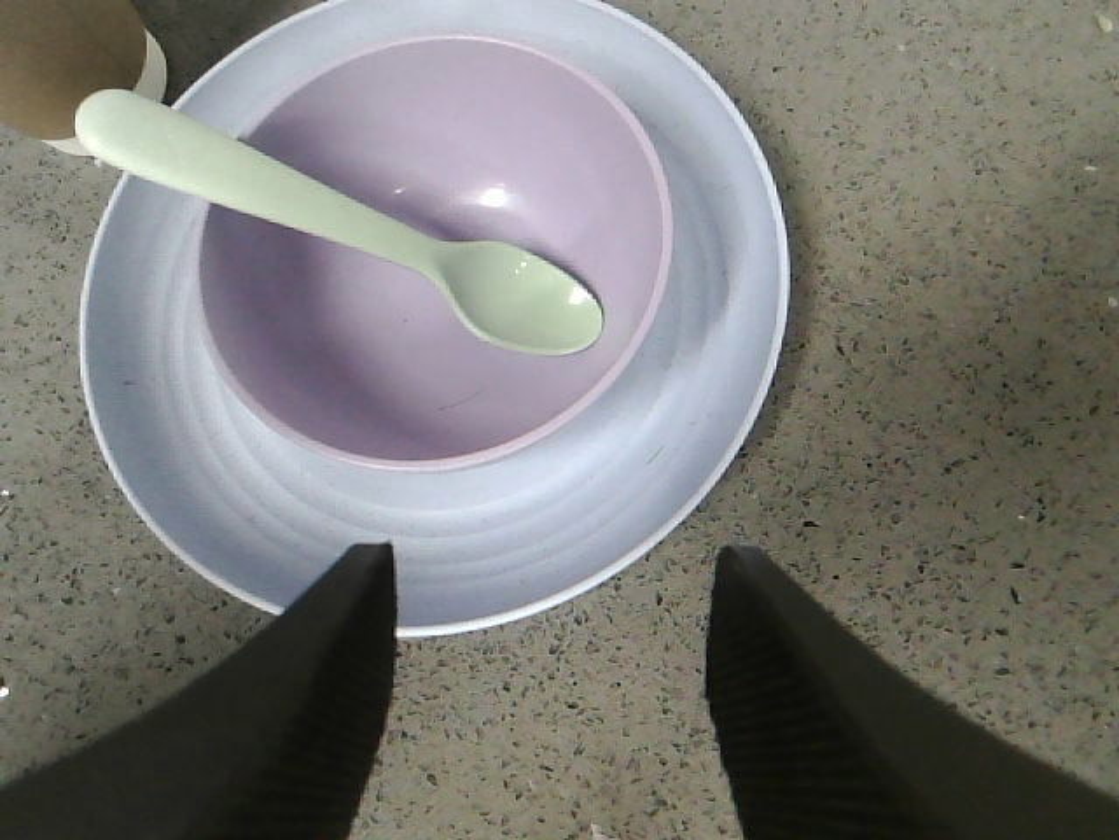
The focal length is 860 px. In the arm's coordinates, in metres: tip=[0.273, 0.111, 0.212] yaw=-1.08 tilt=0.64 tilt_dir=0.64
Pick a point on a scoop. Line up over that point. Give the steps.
Scoop: pixel (518, 301)
Going straight down, the gripper lands at: (602, 618)
Offset right in the picture ≈ -0.026 m
Offset up in the picture ≈ 0.096 m
Picture right, in the arm's axes = (cos(yaw), sin(yaw)) = (cos(-1.08), sin(-1.08)) = (0.471, -0.882)
Picture up, in the arm's axes = (-sin(yaw), cos(yaw)) = (0.882, 0.471)
Move = offset right * picture right + offset up * picture up = -0.026 * (0.471, -0.882) + 0.096 * (0.882, 0.471) = (0.072, 0.068) m
Goal = tip + move = (0.273, 0.111) + (0.072, 0.068) = (0.345, 0.179) m
Distance to move = sqrt(0.072^2 + 0.068^2) = 0.099 m
Lined up to begin with (within 0.02 m)? 0.099 >= 0.02, so no
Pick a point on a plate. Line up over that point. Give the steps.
Plate: pixel (499, 541)
Going straight down, the gripper lands at: (602, 618)
Offset right in the picture ≈ -0.029 m
Offset up in the picture ≈ 0.021 m
Picture right, in the arm's axes = (cos(yaw), sin(yaw)) = (cos(-1.08), sin(-1.08)) = (0.471, -0.882)
Picture up, in the arm's axes = (-sin(yaw), cos(yaw)) = (0.882, 0.471)
Move = offset right * picture right + offset up * picture up = -0.029 * (0.471, -0.882) + 0.021 * (0.882, 0.471) = (0.005, 0.035) m
Goal = tip + move = (0.273, 0.111) + (0.005, 0.035) = (0.278, 0.146) m
Distance to move = sqrt(0.005^2 + 0.035^2) = 0.035 m
Lined up to begin with (within 0.02 m)? 0.035 >= 0.02, so no
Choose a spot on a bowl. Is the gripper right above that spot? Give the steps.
Bowl: pixel (472, 139)
Going straight down, the gripper lands at: (602, 618)
Offset right in the picture ≈ -0.042 m
Offset up in the picture ≈ 0.153 m
Picture right, in the arm's axes = (cos(yaw), sin(yaw)) = (cos(-1.08), sin(-1.08)) = (0.471, -0.882)
Picture up, in the arm's axes = (-sin(yaw), cos(yaw)) = (0.882, 0.471)
Move = offset right * picture right + offset up * picture up = -0.042 * (0.471, -0.882) + 0.153 * (0.882, 0.471) = (0.115, 0.109) m
Goal = tip + move = (0.273, 0.111) + (0.115, 0.109) = (0.388, 0.220) m
Distance to move = sqrt(0.115^2 + 0.109^2) = 0.158 m
Lined up (within 0.02 m)? 0.158 >= 0.02, so no
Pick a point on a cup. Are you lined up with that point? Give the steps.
Cup: pixel (67, 51)
Going straight down, the gripper lands at: (602, 618)
Offset right in the picture ≈ -0.176 m
Offset up in the picture ≈ 0.180 m
Picture right, in the arm's axes = (cos(yaw), sin(yaw)) = (cos(-1.08), sin(-1.08)) = (0.471, -0.882)
Picture up, in the arm's axes = (-sin(yaw), cos(yaw)) = (0.882, 0.471)
Move = offset right * picture right + offset up * picture up = -0.176 * (0.471, -0.882) + 0.180 * (0.882, 0.471) = (0.076, 0.240) m
Goal = tip + move = (0.273, 0.111) + (0.076, 0.240) = (0.349, 0.351) m
Distance to move = sqrt(0.076^2 + 0.240^2) = 0.252 m
Lined up (within 0.02 m)? 0.252 >= 0.02, so no
